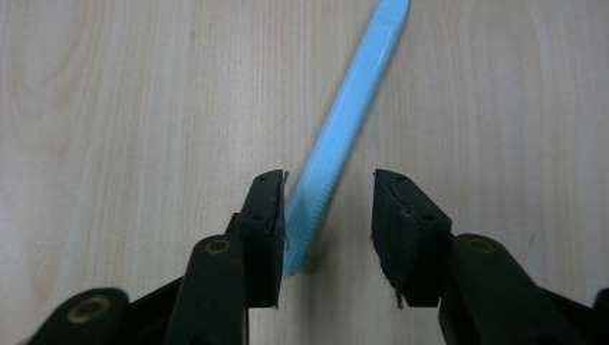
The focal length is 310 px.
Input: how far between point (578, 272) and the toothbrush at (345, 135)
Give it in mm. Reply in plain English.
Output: The distance of point (578, 272) from the toothbrush at (345, 135) is about 97 mm.
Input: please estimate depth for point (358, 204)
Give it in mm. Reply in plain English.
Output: Measured from the camera, point (358, 204) is 119 mm away.
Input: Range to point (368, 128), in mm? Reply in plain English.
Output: Along the camera's viewing axis, point (368, 128) is 123 mm out.
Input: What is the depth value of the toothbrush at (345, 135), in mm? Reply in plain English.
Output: The camera is separated from the toothbrush at (345, 135) by 118 mm.
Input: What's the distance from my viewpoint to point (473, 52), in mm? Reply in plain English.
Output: In this image, the depth of point (473, 52) is roughly 125 mm.
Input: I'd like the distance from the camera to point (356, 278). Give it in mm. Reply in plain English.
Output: Point (356, 278) lies at roughly 116 mm from the camera.
